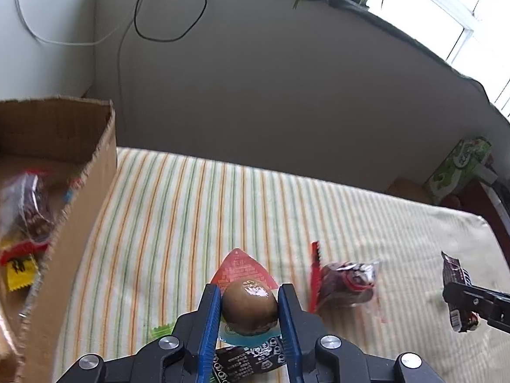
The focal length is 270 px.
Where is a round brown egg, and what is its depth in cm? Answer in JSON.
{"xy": [248, 303], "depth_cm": 10.7}
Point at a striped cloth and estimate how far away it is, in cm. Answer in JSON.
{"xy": [173, 215], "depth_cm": 20.4}
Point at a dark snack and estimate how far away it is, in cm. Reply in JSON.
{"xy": [233, 363], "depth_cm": 14.7}
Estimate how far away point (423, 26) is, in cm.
91.8
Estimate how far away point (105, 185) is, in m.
0.186
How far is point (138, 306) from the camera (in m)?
0.157
